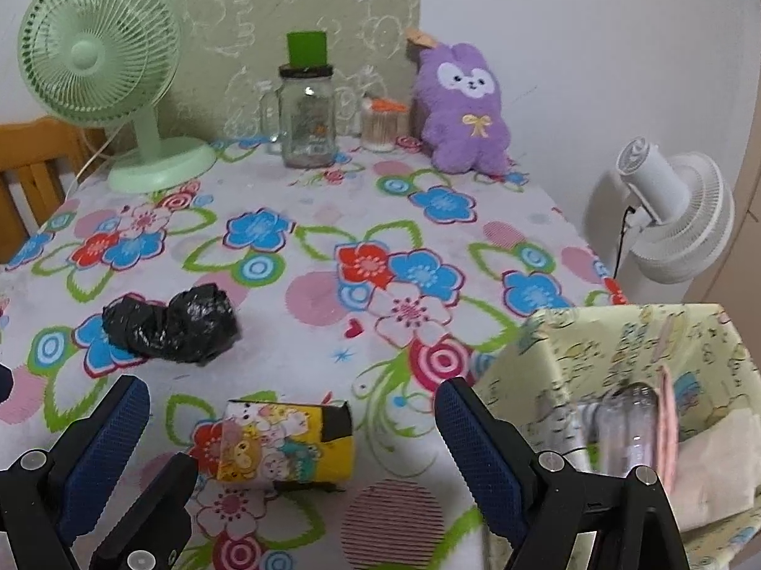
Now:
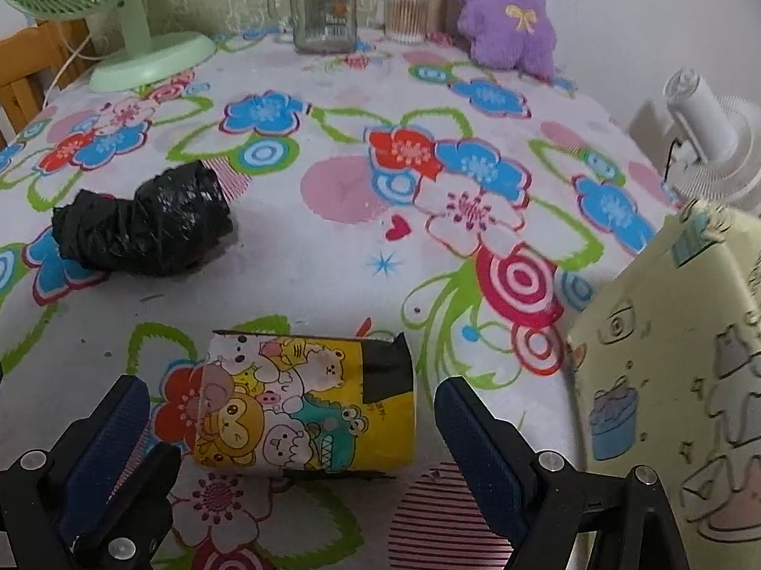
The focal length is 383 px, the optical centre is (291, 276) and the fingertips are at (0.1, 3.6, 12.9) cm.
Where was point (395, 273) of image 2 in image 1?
[349, 361]
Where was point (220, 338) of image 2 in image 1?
[233, 404]
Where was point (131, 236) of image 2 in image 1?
[167, 334]
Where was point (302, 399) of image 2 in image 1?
[284, 440]
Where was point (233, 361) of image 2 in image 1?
[242, 418]
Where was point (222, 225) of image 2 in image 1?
[231, 329]
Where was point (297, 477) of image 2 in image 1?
[282, 489]
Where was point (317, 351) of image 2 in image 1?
[294, 412]
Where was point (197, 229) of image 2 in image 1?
[215, 332]
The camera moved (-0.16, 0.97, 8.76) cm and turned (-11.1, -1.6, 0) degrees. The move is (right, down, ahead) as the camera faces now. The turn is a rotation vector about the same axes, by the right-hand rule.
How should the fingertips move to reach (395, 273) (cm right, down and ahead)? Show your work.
In image 1: (349, 361)
Lens distortion: small
Without the rotation = (349, 361) rotated by (11.1, 1.6, 0) degrees = (359, 286)
Shift in x = 359 - 395 = -36 px
Pixels from centre = 359 - 291 = 68 px
Depth = (focal length · move right - pixels from centre · move ahead) / shift = (383 · (-0.16) - 68 · 8.76) / (-36) = (-61.28 - 595.68) / (-36) = -656.96 / (-36) = 18.2 cm
Right of the camera ≈ 5.1 cm
Down from the camera ≈ -0.1 cm
Offset = (right, down, depth) - fingertips = (5.1, -0.1, 18.2) - (0.1, 3.6, 12.9) = (5.0, -3.7, 5.3) cm
Between the fingers? no
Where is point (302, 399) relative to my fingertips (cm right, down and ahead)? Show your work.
In image 1: (284, 440)
Lens distortion: too large to triangulate
Depth by eye ≈ 12.0 cm
Right of the camera ≈ 0.4 cm
Down from the camera ≈ 4.0 cm
Offset = (right, down, depth) - fingertips = (0.4, 4.0, 12.0) - (0.1, 3.6, 12.9) = (0.3, 0.4, -0.9) cm
Between the fingers? yes
